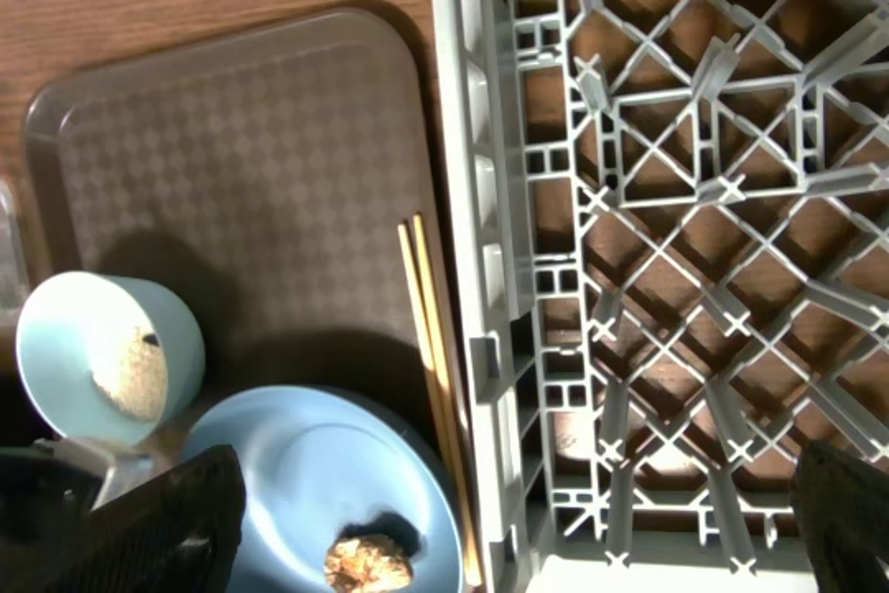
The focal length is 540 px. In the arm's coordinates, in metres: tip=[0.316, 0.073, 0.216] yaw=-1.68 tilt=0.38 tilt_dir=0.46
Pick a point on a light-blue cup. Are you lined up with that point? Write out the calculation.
Light-blue cup: pixel (83, 303)
Spot straight below the gripper: (600, 319)
Offset right in the image ~ -0.346 m
Offset up in the image ~ -0.003 m
Image right, in the arm's axes = (cos(yaw), sin(yaw)) = (cos(-1.68), sin(-1.68)) = (-0.109, -0.994)
Image up, in the arm's axes = (-sin(yaw), cos(yaw)) = (0.994, -0.109)
Move = offset right * image right + offset up * image up = -0.346 * (-0.109, -0.994) + (-0.003) * (0.994, -0.109) = (0.035, 0.344) m
Target = tip + move = (0.316, 0.073) + (0.035, 0.344) = (0.351, 0.417) m
Length of the move = sqrt(0.035**2 + 0.344**2) = 0.346 m
Lined up (within 0.02 m)? 0.346 >= 0.02, so no
